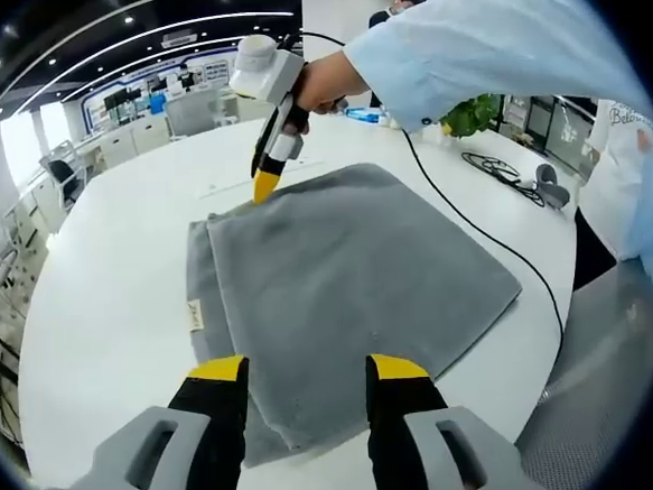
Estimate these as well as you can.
Tell me: the green plant seen at (475, 114) or the surface at (272, 141), which is nearer the camera? -> The surface at (272, 141)
Which is the far one, the small pale label seen at (196, 314) or the grey towel seen at (350, 269)? -> The grey towel
Depth check: which is nearer the camera, the surface at (401, 238) or the surface at (364, 51)? -> The surface at (364, 51)
Is the surface at (326, 234) nearer the camera than the surface at (276, 199) is? -> Yes
I need to know which is nearer the camera, the surface at (122, 284) or the surface at (448, 154). -> The surface at (122, 284)
The green plant seen at (475, 114) to the grey towel seen at (350, 269), how far? -> ~64.9 cm
